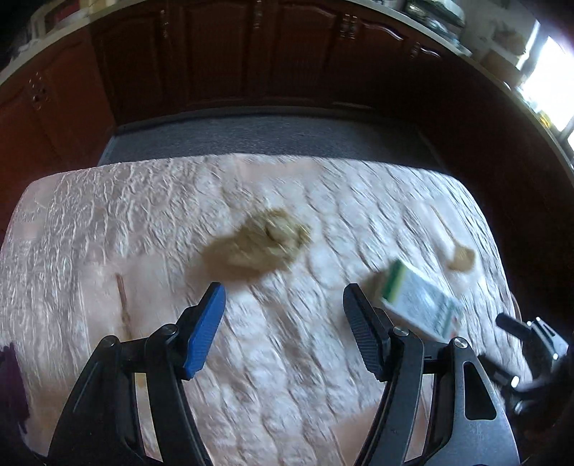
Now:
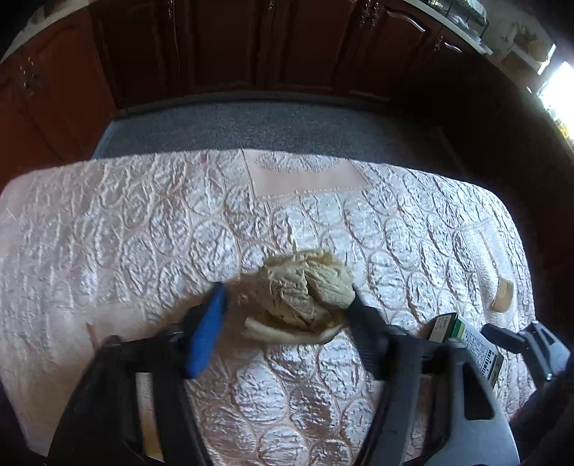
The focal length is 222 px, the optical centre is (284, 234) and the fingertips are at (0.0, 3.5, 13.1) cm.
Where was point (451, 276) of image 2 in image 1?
[400, 238]
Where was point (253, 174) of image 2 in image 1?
[240, 168]
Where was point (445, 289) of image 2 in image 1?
[394, 247]
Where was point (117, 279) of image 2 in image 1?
[145, 238]
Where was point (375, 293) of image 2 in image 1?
[330, 245]
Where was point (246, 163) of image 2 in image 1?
[236, 162]
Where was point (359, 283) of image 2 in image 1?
[317, 238]
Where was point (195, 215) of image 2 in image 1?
[202, 195]
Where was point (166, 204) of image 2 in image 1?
[181, 189]
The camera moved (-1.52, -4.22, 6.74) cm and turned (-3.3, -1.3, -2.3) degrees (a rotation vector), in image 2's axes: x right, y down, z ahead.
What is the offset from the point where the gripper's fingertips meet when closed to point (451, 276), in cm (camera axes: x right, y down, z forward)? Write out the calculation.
Match in image 1: (400, 238)
Lens distortion: too large to triangulate
Estimated depth ≈ 15.6 cm
Right of the camera ≈ 15.1 cm
Down from the camera ≈ 3.8 cm
From the fingertips = (right, down, depth) - fingertips = (15.1, 3.8, 15.6) - (0.0, 3.5, 13.1) = (15.1, 0.3, 2.5) cm
Is that point where the fingertips would close? no
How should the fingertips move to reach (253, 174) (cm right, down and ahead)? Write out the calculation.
Match in image 1: (240, 168)
Lens distortion: too large to triangulate
Estimated depth ≈ 16.6 cm
Right of the camera ≈ -2.4 cm
Down from the camera ≈ -4.7 cm
From the fingertips = (right, down, depth) - fingertips = (-2.4, -4.7, 16.6) - (0.0, 3.5, 13.1) = (-2.4, -8.2, 3.5) cm
Is that point where the fingertips would close? no
